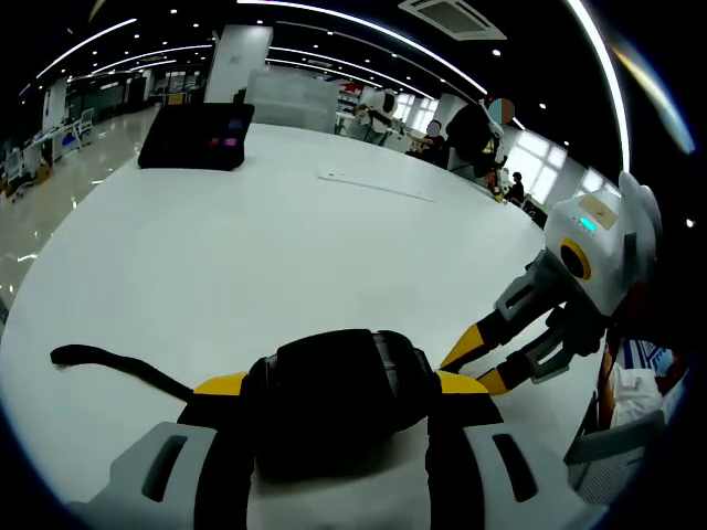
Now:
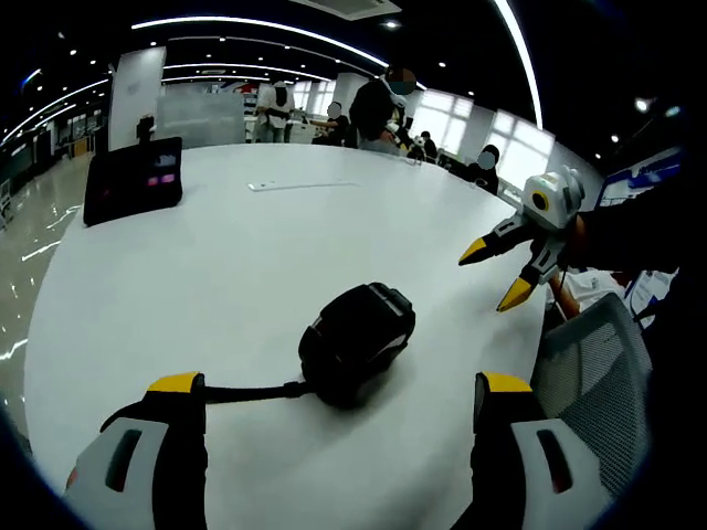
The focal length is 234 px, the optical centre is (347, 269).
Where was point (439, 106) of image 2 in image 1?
[534, 150]
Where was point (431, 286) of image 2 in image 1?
hidden
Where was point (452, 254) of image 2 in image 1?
hidden
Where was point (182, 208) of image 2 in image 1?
[238, 175]
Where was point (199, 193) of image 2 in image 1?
[261, 165]
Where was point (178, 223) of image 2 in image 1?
[227, 188]
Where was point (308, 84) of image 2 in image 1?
[411, 97]
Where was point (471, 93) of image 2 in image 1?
[566, 143]
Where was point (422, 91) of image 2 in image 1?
[520, 130]
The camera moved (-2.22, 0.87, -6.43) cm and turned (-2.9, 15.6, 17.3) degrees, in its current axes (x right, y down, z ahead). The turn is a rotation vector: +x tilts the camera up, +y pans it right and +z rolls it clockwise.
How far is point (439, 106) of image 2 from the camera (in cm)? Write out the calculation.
In image 1: (534, 150)
Lens distortion: too large to triangulate
Estimated depth ≈ 457.7 cm
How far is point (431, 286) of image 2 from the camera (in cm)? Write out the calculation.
In image 1: hidden, so can't triangulate
Estimated depth ≈ 33.2 cm
